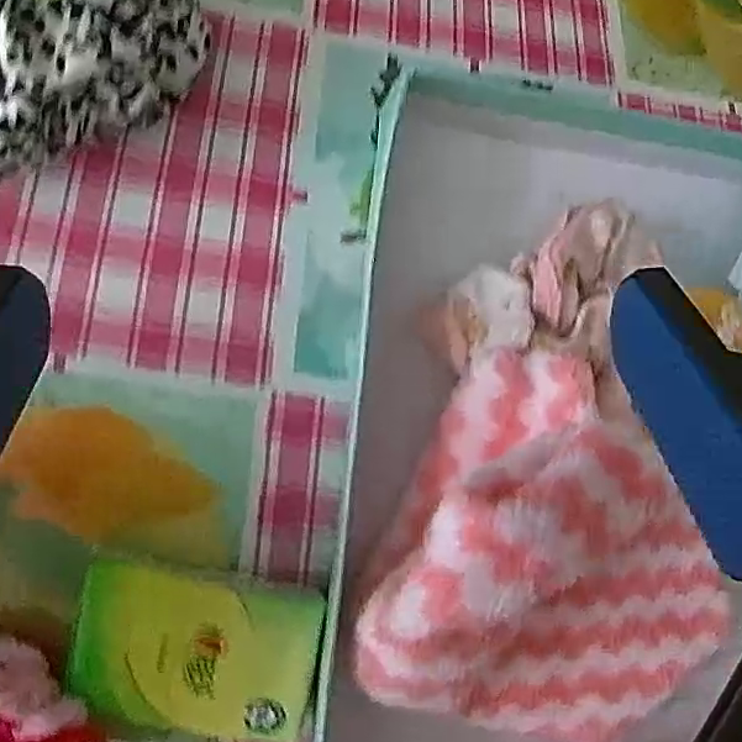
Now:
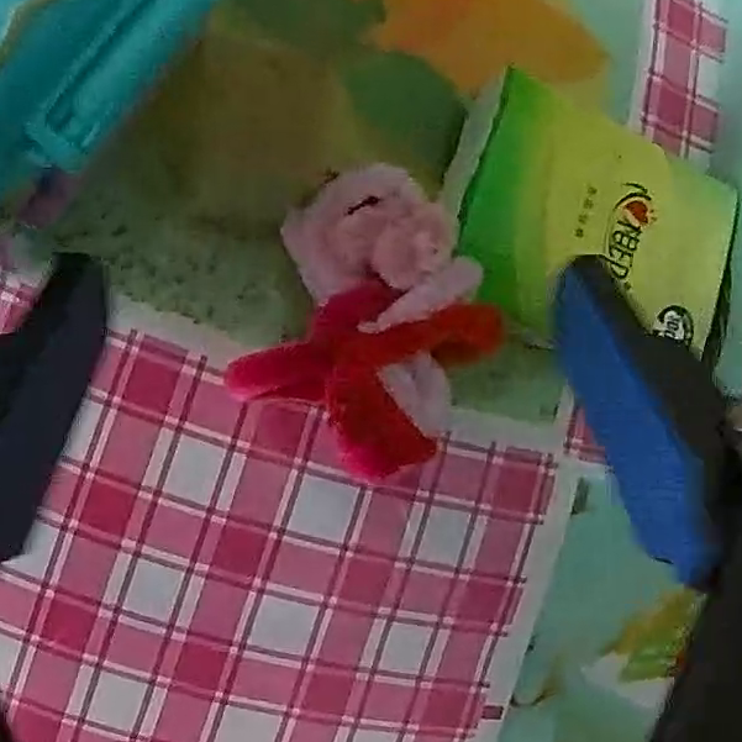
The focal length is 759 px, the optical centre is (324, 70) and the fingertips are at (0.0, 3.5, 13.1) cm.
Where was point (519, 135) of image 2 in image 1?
[103, 609]
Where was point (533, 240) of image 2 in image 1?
[124, 676]
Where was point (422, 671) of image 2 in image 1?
out of view
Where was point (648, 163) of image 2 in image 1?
[219, 606]
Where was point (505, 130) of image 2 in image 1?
[93, 607]
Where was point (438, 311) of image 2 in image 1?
[53, 733]
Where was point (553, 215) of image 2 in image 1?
[135, 664]
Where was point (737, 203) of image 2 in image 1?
[325, 609]
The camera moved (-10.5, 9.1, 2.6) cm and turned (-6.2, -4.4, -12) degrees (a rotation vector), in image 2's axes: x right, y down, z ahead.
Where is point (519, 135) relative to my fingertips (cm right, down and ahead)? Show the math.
Same point in image 1: (103, 609)
Lens distortion: too large to triangulate
Estimated depth ≈ 13.8 cm
Right of the camera = (x - centre x) · depth / focal length = (519 - 324) · 13.8 / 759 = 3.5 cm
Down from the camera = (y - centre y) · depth / focal length = (135 - 70) · 13.8 / 759 = 1.2 cm
Offset = (right, down, depth) - fingertips = (3.5, 1.2, 13.8) - (0.0, 3.5, 13.1) = (3.5, -2.3, 0.7) cm
Would closing now pinch that exact spot? no
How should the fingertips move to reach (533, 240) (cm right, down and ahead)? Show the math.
Same point in image 1: (124, 676)
Lens distortion: too large to triangulate
Estimated depth ≈ 13.2 cm
Right of the camera ≈ 3.8 cm
Down from the camera ≈ 3.1 cm
Offset = (right, down, depth) - fingertips = (3.8, 3.1, 13.2) - (0.0, 3.5, 13.1) = (3.8, -0.4, 0.1) cm
Would closing now pinch that exact spot? maybe
